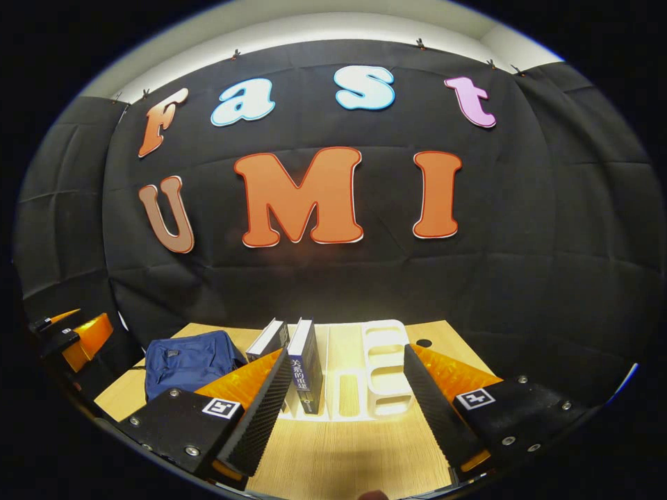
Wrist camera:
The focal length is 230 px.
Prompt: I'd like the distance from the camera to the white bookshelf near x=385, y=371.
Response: 15.4 inches

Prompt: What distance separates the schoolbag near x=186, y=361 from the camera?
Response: 17.6 inches

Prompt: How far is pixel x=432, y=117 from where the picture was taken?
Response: 21.7 inches

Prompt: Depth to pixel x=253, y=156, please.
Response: 22.7 inches

